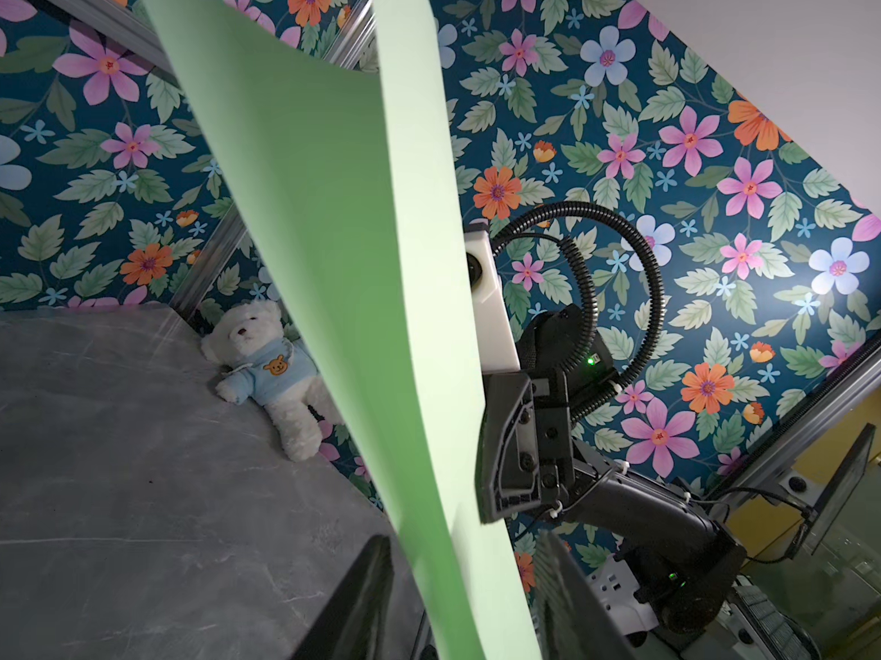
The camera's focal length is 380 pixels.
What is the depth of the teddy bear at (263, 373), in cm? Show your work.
Physical span ≈ 30.5 cm
Opposite edges: (224, 313), (315, 453)
Span in pixels = √((315 − 224)² + (453 − 313)²) = 167 px
Depth = focal length × physical span ÷ span in pixels = 380 × 30.5 ÷ 167 = 69.4 cm
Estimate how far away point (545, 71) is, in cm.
65.3
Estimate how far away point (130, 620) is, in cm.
37.9
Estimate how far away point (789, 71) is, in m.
0.608
